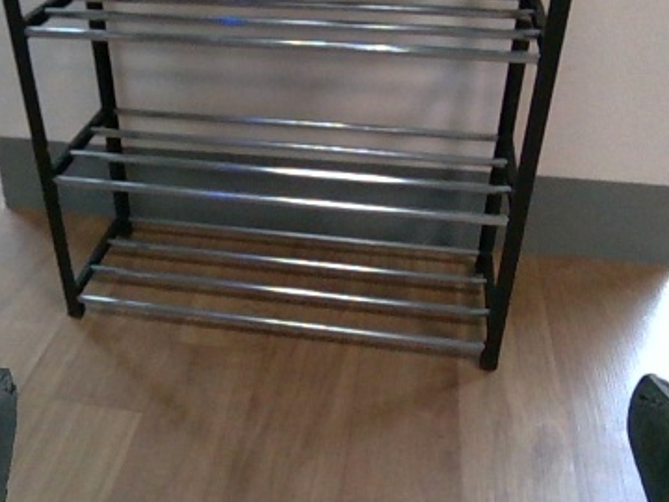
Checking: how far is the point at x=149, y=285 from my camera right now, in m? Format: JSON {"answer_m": 0.97}
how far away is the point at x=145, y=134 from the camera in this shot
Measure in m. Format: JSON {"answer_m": 0.98}
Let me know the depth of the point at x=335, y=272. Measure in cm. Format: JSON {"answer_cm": 101}
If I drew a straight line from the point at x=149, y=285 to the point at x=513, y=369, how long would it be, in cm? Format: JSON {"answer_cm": 47}
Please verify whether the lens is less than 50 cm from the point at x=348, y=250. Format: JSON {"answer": false}
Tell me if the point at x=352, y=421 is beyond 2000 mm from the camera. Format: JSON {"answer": false}
